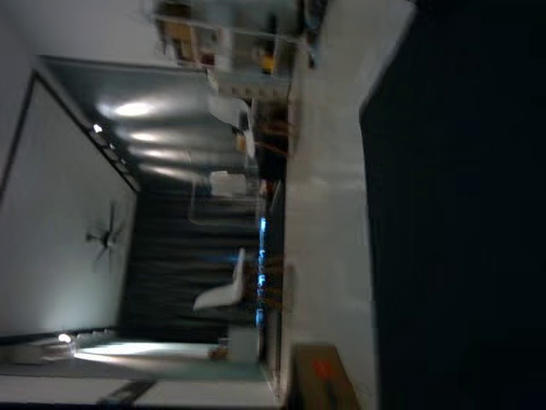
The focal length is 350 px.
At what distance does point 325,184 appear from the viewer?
30.4 centimetres

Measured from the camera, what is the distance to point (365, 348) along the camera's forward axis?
7.49 inches

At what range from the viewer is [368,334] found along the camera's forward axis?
0.614 feet

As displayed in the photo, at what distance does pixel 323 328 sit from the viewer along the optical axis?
0.890 ft

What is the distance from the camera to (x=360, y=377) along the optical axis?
18.7 cm

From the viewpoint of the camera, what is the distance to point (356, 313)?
0.210 meters

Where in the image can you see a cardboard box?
(320, 379)

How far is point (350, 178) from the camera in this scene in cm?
31.5

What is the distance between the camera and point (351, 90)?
33.7 cm
